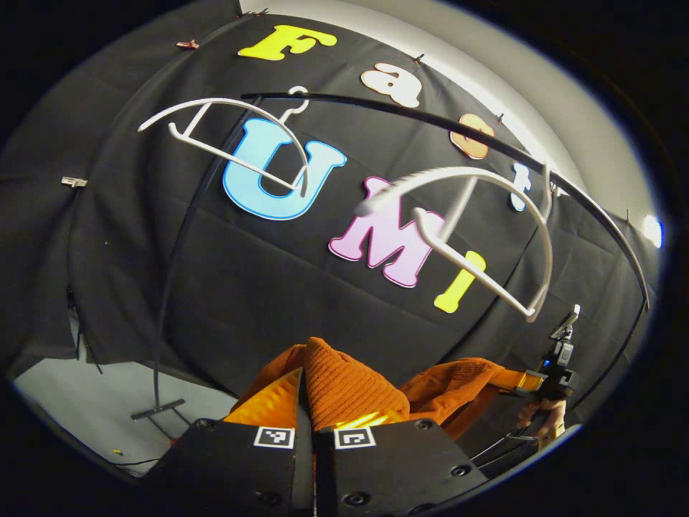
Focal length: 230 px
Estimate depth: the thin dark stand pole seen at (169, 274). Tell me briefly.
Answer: The camera is 0.394 metres from the thin dark stand pole seen at (169, 274).
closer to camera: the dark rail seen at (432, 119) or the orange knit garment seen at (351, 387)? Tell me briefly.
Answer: I'd say the orange knit garment.
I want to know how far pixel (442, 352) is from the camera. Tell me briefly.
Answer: Estimated at 0.957 metres.
